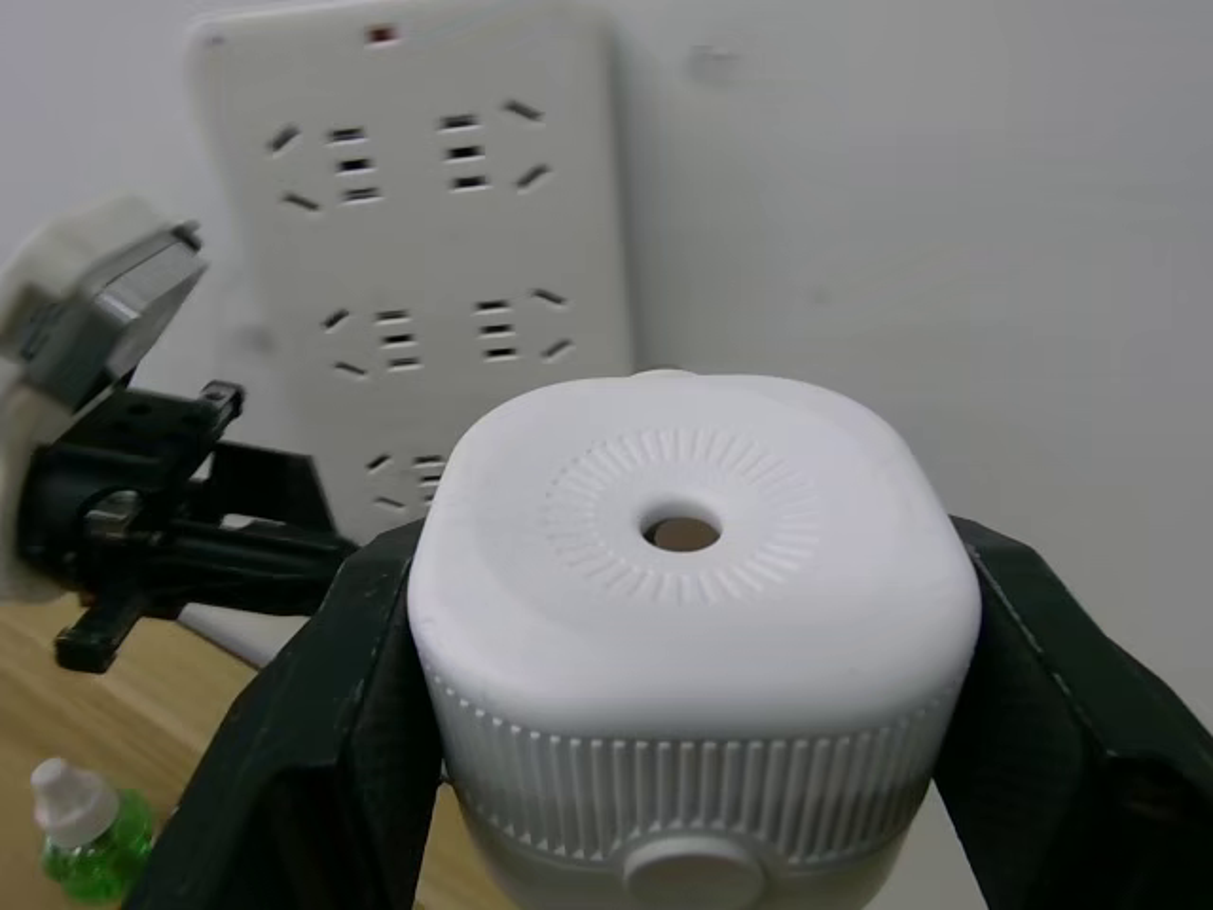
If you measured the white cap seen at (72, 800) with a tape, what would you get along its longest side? 0.040 m.
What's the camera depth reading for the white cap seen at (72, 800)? 0.317 m.
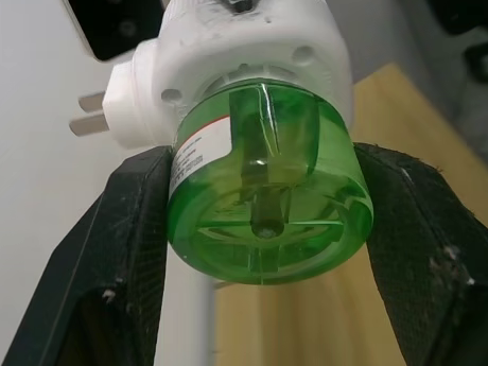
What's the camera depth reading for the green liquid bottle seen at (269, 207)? 0.079 m.
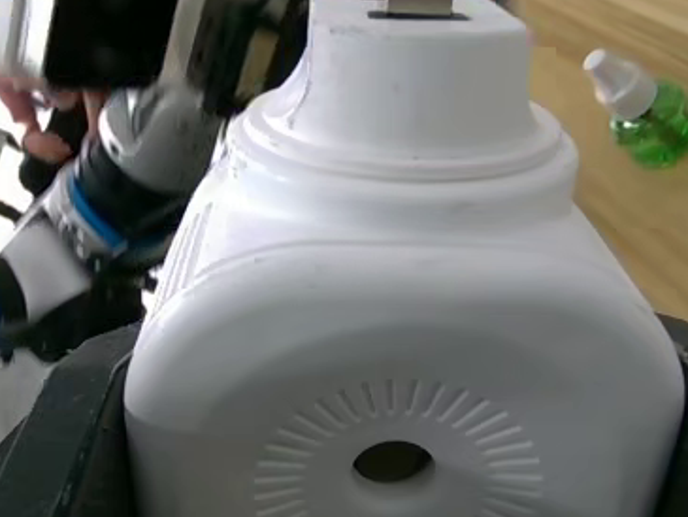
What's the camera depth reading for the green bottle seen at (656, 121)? 0.405 m.
